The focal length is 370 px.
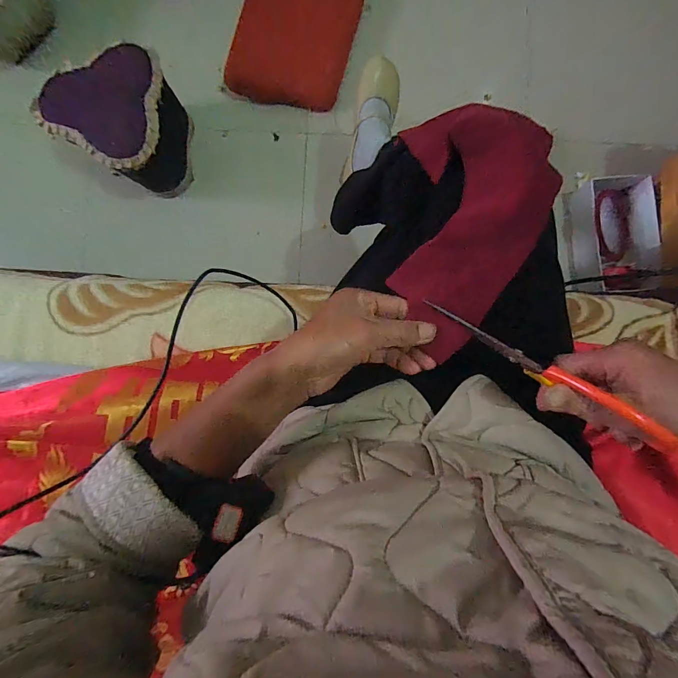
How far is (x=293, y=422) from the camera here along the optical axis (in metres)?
0.378

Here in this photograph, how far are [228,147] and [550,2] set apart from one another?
1.155 m

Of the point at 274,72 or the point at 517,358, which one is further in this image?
the point at 274,72

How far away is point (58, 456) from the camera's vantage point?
18.36 inches

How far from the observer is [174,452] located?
0.917ft

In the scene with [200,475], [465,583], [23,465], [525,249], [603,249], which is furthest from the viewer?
[603,249]

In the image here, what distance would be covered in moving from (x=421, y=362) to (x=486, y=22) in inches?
54.02

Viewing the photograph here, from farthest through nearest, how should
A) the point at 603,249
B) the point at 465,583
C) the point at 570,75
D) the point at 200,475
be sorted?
the point at 570,75 → the point at 603,249 → the point at 200,475 → the point at 465,583

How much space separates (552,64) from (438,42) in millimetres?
503

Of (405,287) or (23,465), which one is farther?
(23,465)

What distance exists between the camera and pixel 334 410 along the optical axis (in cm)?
35.2

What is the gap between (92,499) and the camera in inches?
10.13

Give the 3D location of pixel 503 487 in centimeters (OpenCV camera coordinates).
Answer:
(8.2, 7.4, 18.6)

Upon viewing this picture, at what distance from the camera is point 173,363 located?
0.514m

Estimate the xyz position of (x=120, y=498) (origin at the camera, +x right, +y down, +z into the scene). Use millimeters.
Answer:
(-150, 110, 256)

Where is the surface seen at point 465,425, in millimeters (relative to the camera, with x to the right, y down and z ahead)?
(108, 74, 317)

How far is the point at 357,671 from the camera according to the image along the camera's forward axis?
4.11 inches

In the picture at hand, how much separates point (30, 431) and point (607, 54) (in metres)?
1.922

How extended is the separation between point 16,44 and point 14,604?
1.427m

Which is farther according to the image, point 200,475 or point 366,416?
point 366,416

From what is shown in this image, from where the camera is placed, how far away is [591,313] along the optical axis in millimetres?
555

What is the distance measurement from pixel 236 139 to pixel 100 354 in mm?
743

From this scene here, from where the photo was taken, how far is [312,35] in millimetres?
971
